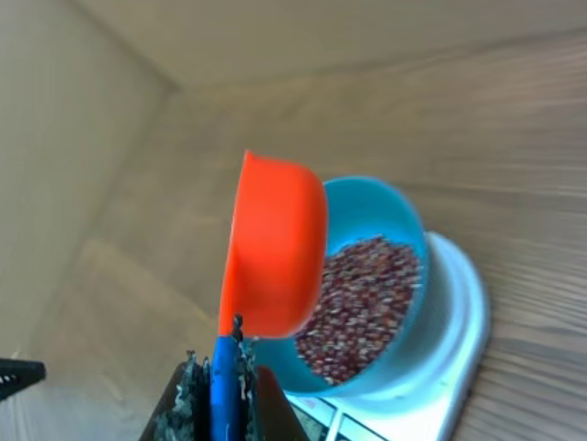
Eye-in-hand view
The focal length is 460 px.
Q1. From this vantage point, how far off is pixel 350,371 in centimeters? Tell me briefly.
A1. Looks like 34 cm.

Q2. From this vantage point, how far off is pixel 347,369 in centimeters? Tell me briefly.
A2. Looks like 34 cm.

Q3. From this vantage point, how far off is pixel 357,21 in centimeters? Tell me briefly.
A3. Looks like 54 cm.

